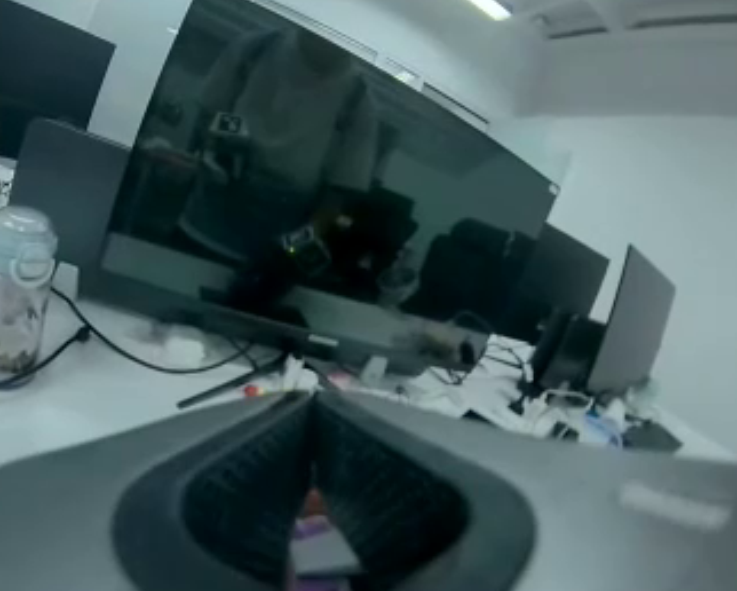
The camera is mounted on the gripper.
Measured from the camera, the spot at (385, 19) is 251.5 cm away.
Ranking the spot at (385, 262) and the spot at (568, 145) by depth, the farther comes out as the spot at (568, 145).
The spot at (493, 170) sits 49.3 cm from the camera.
